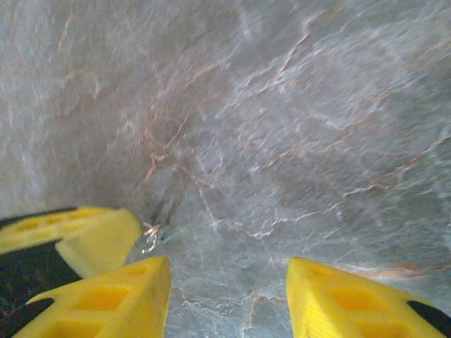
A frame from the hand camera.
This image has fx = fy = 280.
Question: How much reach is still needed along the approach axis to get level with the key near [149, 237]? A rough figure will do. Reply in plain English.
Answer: Something like 71 mm.

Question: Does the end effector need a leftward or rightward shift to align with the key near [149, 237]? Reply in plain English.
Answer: I'm going with left.

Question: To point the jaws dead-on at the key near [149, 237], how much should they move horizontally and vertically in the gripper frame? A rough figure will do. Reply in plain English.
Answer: It's 51 mm to the left and 47 mm down.

